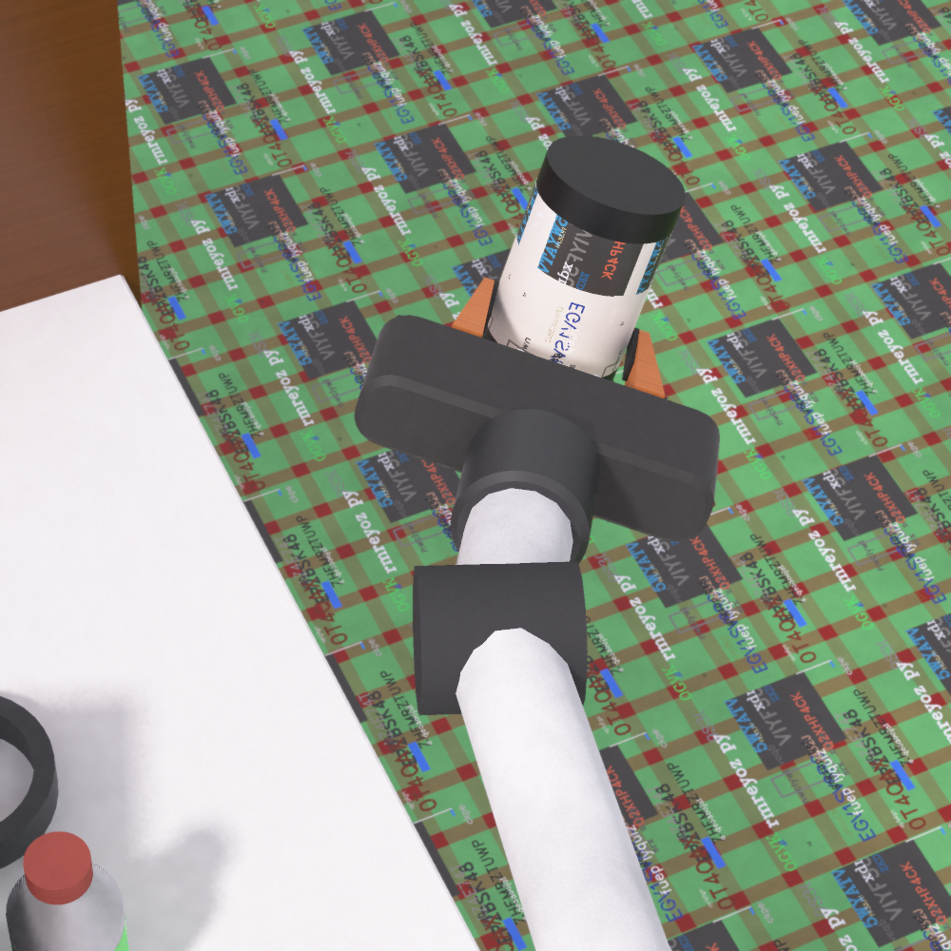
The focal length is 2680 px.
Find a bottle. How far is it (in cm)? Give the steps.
Pixel: (586, 254)
Edges: (548, 359), (626, 145)
Apparent size = sqrt((626 - 548)**2 + (359 - 145)**2) = 228 px
True size ~ 10.1 cm
Depth = focal length * true size / apparent size = 2680 * 10.1 / 228 = 118.7 cm
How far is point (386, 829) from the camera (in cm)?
137.0
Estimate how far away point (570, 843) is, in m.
0.887
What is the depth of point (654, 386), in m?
1.147
